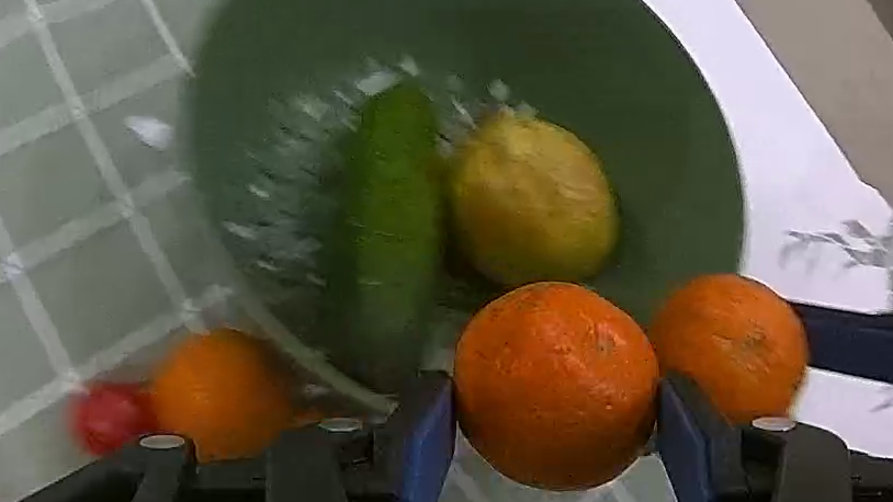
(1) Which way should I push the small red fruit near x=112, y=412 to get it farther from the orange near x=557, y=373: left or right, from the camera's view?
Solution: left
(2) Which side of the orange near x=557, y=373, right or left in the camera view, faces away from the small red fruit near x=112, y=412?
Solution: right
